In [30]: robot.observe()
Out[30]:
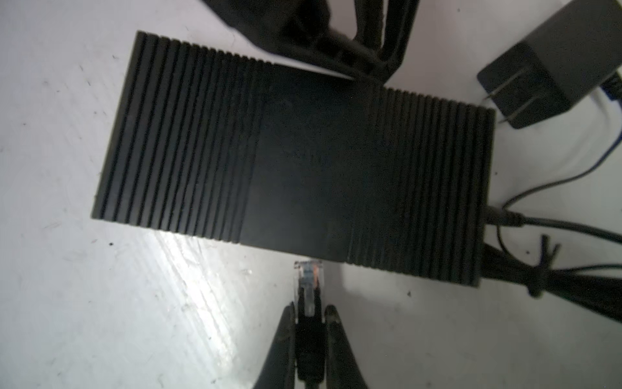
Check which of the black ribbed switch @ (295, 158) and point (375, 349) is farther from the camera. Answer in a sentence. My answer is point (375, 349).
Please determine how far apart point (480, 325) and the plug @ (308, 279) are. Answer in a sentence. They're about 9.0 cm apart.
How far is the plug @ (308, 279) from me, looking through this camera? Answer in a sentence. It's roughly 8.9 cm from the lens.
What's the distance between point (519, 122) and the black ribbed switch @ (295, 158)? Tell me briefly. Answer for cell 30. roughly 11.6 cm
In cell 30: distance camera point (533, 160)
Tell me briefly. 11.5 cm, roughly.
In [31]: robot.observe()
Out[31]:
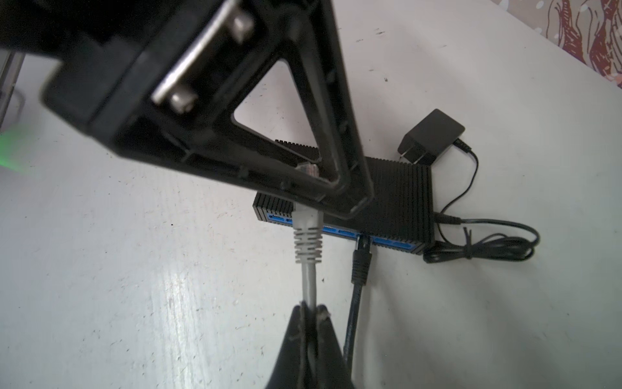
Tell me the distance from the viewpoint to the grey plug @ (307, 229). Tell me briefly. Somewhere near 9.7 cm.
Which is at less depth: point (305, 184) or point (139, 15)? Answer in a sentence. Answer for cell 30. Point (305, 184) is the nearer one.
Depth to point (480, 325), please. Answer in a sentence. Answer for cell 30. It's roughly 10.7 cm from the lens.
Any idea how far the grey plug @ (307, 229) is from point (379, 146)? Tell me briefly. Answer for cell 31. Roughly 16.5 cm in a straight line.
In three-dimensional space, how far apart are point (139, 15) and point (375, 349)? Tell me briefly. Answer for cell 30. Around 19.0 cm.
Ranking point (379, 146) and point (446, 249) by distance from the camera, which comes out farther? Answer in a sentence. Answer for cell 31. That's point (379, 146).
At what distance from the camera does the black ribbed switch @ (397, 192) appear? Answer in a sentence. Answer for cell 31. That's 17.8 cm.
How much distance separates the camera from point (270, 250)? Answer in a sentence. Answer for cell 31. It's roughly 18.3 cm from the lens.
